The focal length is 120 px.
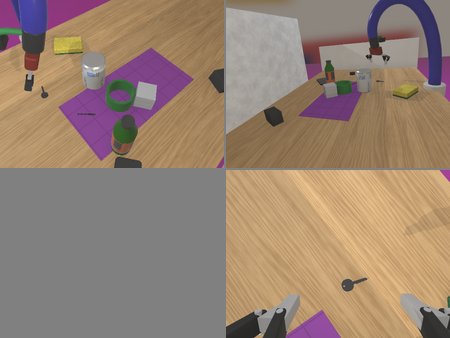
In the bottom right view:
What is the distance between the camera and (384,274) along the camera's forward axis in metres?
0.22

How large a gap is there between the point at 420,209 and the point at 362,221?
11.1 centimetres

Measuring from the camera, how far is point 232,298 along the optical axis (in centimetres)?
22.6

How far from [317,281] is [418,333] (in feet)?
0.67

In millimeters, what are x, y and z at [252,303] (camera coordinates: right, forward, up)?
(-157, 224, -92)

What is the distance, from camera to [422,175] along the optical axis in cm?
22.6

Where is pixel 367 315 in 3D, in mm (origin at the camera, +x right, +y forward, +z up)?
(53, 216, -112)

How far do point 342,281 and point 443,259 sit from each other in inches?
7.48

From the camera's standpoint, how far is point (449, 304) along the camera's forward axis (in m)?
0.21

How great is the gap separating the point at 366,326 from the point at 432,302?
0.13 metres

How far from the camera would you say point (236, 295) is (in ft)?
0.74

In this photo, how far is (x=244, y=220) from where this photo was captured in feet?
0.77

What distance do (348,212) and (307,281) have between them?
0.486 feet

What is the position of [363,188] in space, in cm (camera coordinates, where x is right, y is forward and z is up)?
(4.8, 22.9, 12.4)

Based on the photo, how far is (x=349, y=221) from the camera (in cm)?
22.6

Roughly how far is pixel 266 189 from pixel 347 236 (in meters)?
0.18

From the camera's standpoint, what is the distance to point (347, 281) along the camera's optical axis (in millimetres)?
217

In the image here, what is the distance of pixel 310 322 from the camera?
0.22m
